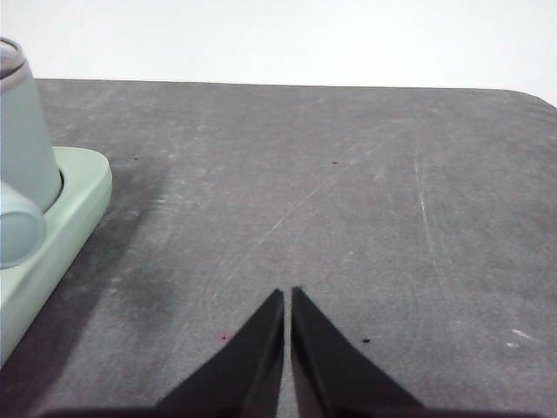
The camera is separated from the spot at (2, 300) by 7.8 inches.
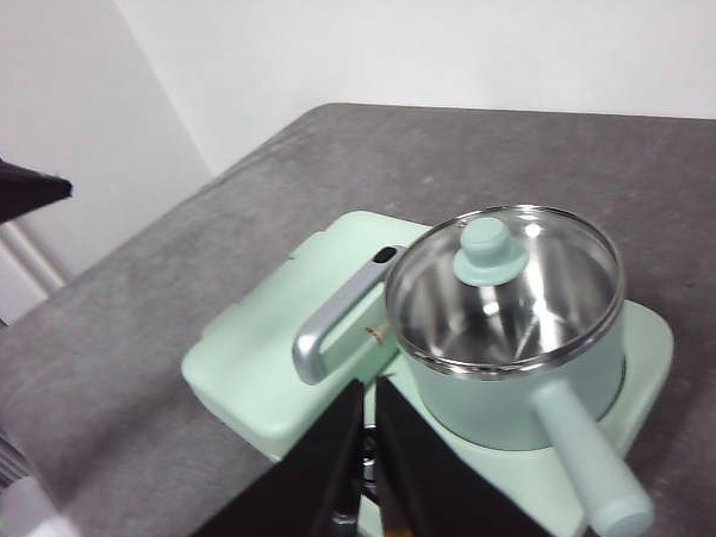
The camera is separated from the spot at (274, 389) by 16.9 inches.
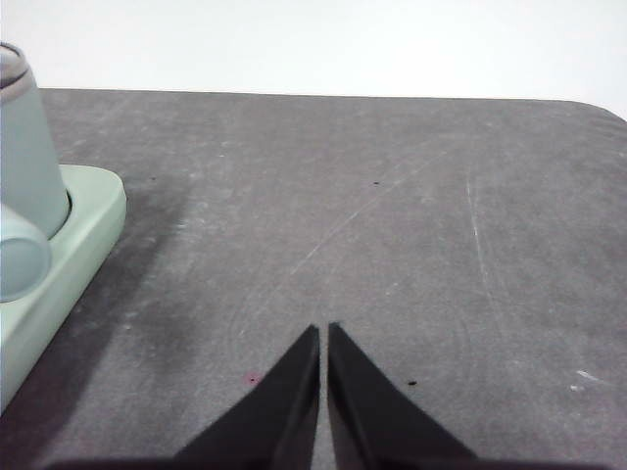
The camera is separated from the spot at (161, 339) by 10.8 inches.
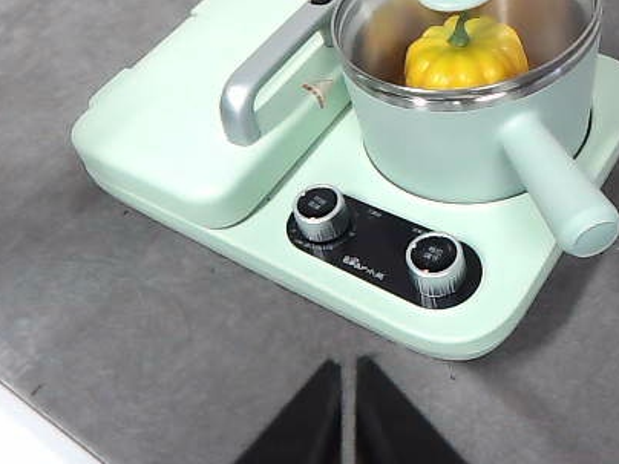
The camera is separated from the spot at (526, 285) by 15.2 inches.
